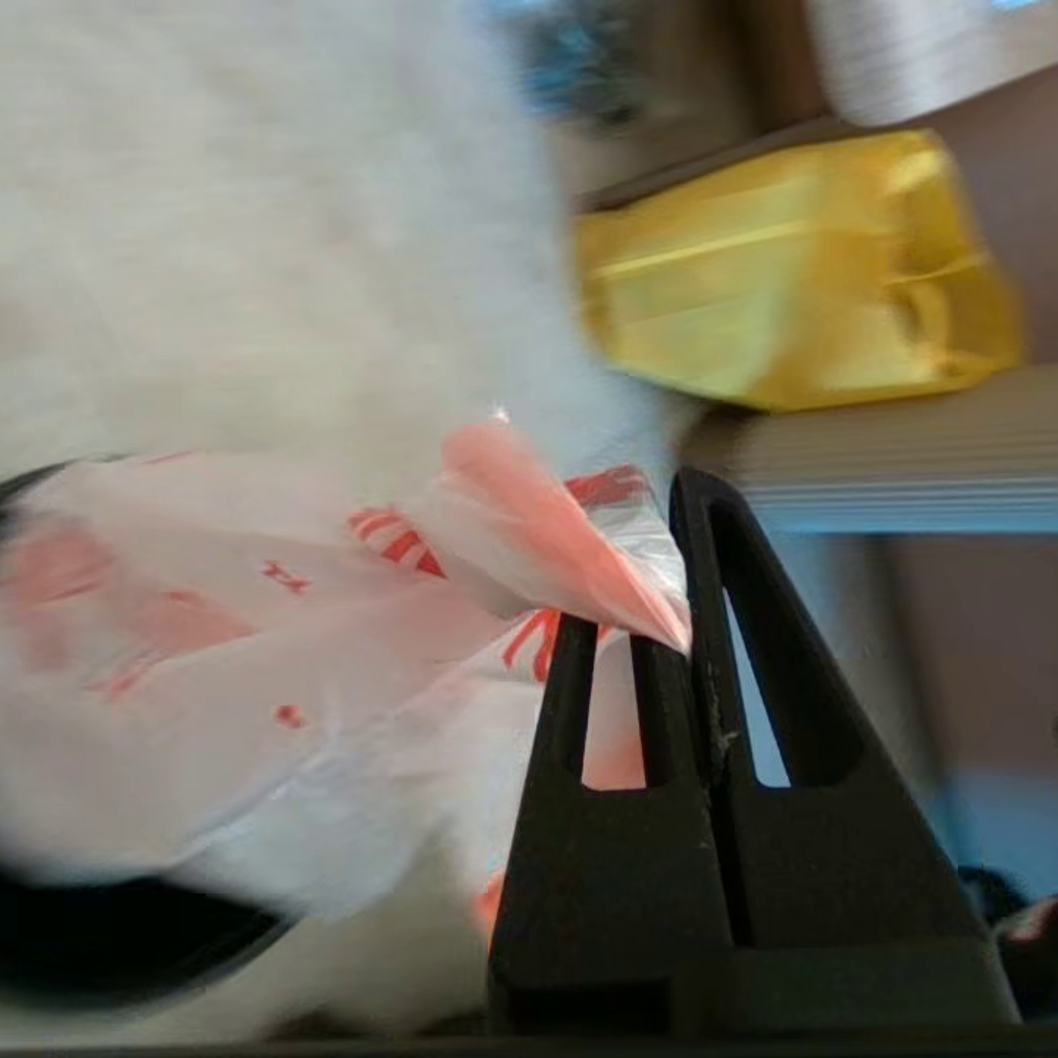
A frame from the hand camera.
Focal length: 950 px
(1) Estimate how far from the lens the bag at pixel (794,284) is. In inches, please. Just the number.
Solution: 34.2
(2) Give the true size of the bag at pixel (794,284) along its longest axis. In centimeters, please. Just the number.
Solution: 38.3
